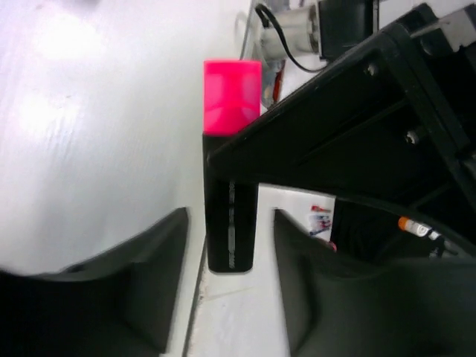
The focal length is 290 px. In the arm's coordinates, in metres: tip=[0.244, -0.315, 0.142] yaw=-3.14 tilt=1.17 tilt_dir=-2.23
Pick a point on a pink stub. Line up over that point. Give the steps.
Pink stub: pixel (232, 82)
Going straight down, the gripper lands at: (227, 215)
Error right in the picture ≈ -0.014 m
Error up in the picture ≈ 0.062 m
Picture right, in the arm's axes = (cos(yaw), sin(yaw)) = (cos(-3.14), sin(-3.14)) = (-1.000, -0.002)
Picture up, in the arm's axes = (-sin(yaw), cos(yaw)) = (0.002, -1.000)
Move = error right · picture right + error up · picture up = -0.014 · (-1.000, -0.002) + 0.062 · (0.002, -1.000) = (0.014, -0.062) m
Goal = tip + move = (0.244, -0.315) + (0.014, -0.062) = (0.258, -0.377) m
Length of the move = √(0.014² + (-0.062)²) = 0.064 m
Lined up to begin with (within 0.02 m)? 0.064 ≥ 0.02, so no
